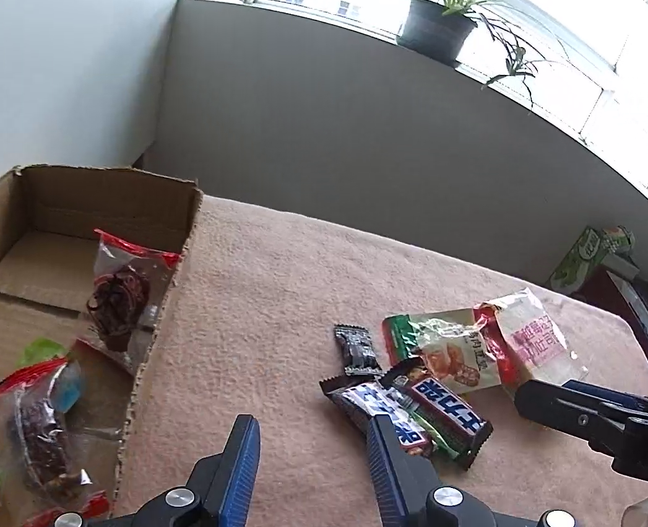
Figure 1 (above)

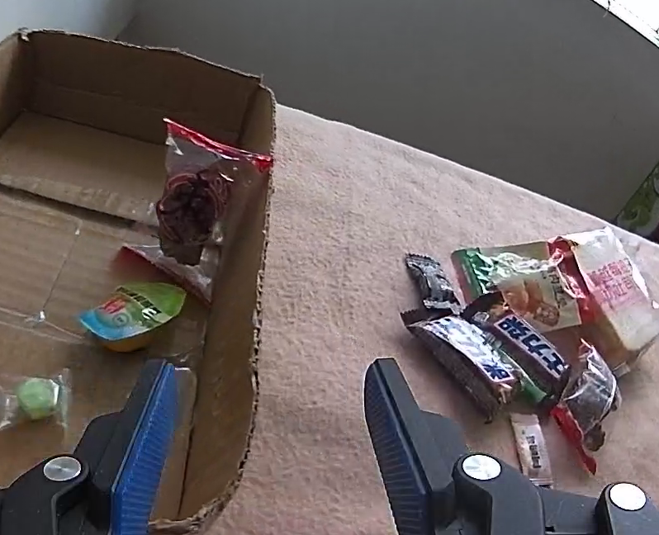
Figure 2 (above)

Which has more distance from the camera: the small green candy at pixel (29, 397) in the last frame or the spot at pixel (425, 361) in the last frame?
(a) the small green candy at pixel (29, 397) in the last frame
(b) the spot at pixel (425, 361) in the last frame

b

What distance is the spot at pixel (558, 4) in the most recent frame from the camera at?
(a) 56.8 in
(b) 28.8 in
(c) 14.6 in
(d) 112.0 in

b

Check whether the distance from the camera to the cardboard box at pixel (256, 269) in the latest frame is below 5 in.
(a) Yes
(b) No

b

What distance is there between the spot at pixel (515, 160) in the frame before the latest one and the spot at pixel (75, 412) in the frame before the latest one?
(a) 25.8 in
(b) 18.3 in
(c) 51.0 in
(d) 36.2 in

d

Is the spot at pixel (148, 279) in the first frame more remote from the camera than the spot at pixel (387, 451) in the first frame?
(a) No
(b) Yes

b

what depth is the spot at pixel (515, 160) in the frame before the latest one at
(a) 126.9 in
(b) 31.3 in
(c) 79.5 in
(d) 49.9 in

b

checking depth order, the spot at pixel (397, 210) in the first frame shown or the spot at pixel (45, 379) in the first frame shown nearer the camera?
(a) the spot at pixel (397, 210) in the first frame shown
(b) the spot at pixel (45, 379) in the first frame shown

b

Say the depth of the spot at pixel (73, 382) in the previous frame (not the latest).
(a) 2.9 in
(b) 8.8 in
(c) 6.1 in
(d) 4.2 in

c

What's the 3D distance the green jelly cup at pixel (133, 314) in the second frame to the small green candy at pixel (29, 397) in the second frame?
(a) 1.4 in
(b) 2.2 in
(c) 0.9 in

b

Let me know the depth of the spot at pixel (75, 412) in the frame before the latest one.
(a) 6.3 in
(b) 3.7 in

a

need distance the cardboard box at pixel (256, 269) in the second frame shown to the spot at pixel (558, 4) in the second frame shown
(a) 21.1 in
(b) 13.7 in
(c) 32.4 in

c

